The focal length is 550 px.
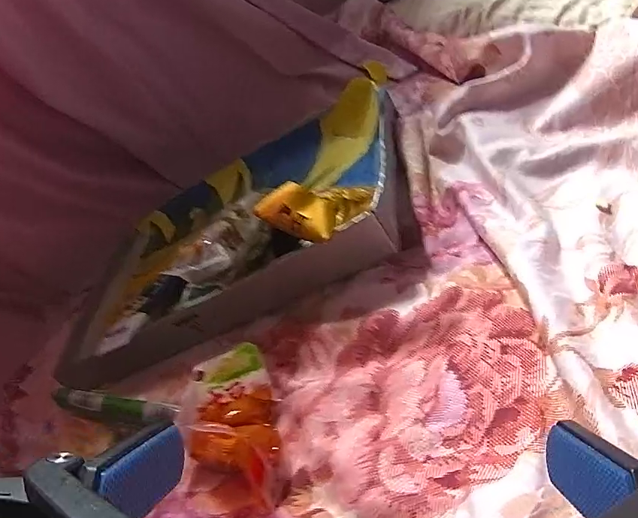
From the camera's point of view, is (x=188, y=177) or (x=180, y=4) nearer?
(x=180, y=4)

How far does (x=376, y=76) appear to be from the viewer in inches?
20.35

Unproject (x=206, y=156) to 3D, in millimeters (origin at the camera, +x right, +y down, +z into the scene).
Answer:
(-156, -142, 758)

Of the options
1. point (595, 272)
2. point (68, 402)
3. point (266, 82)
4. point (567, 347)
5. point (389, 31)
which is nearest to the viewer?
point (567, 347)

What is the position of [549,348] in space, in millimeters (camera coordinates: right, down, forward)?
(105, 41, 240)

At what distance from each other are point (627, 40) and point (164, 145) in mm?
586

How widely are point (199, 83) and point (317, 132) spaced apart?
0.804ft

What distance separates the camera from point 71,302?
690 millimetres

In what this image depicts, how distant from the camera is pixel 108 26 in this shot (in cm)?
67.6

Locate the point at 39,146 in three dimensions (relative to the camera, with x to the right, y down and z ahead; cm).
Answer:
(-37.7, -15.5, 68.1)

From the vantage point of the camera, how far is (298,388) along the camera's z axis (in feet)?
1.087

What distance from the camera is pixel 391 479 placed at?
24.6 cm

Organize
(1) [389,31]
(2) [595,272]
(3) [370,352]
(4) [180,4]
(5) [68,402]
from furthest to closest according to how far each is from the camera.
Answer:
(4) [180,4], (1) [389,31], (5) [68,402], (3) [370,352], (2) [595,272]

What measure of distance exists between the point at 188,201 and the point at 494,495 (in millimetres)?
511

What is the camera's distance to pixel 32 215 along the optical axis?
67.6 centimetres

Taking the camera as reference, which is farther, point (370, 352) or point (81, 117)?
point (81, 117)

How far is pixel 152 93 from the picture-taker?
71.4 cm

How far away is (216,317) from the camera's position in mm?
404

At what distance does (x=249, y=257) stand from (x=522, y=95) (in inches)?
9.48

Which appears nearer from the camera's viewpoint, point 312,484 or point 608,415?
point 608,415

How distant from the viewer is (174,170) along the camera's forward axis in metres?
0.755

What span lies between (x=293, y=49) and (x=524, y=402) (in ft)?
1.880

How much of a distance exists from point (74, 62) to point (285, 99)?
0.940 feet
